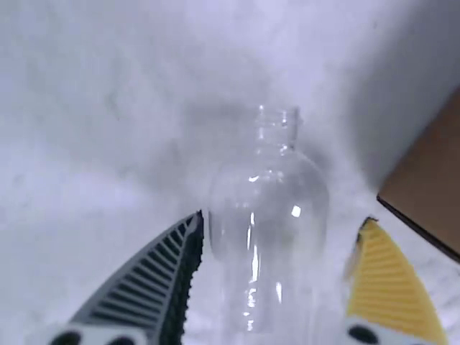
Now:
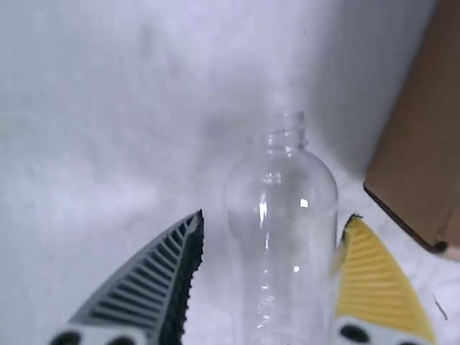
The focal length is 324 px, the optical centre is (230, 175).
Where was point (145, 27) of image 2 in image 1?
out of view
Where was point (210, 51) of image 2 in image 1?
[279, 11]
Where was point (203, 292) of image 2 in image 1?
hidden
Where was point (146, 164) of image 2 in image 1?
[170, 106]
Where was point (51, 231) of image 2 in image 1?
[34, 147]
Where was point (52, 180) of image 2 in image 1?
[58, 90]
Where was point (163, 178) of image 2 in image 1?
[183, 127]
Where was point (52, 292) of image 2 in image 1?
[7, 219]
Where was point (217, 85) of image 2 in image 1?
[273, 48]
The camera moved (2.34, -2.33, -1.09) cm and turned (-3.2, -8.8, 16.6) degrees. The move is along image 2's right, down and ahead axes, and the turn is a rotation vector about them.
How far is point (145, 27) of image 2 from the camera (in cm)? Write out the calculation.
Same point in image 1: out of view, so can't triangulate
Depth ~ 11.6 cm
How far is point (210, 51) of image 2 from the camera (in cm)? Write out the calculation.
Same point in image 1: (279, 11)
Lens distortion: small
Corrected for the turn = (279, 11) rotated by (3.2, 8.8, -16.6) degrees = (278, -32)
Parallax in y = -32 - 51 = -83 px
Pixels from centre = -32 - 175 = -207 px
Depth = (focal length * move down - pixels from centre * move ahead) / parallax = (324 * (-2.33) - (-207) * (-1.09)) / (-83) = (-754.92 - 225.63) / (-83) = -980.55 / (-83) = 11.8 cm
